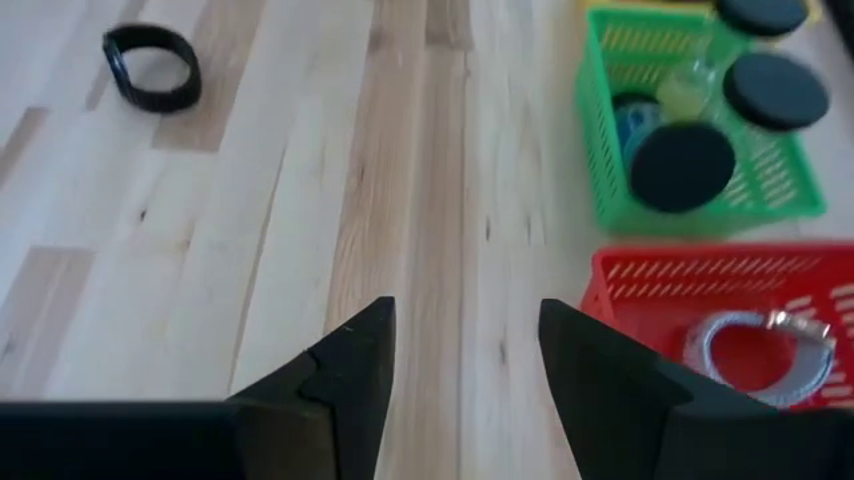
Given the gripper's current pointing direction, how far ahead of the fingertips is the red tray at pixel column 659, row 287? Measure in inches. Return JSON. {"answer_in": 5}
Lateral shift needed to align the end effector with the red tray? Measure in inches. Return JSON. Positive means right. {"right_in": 5}
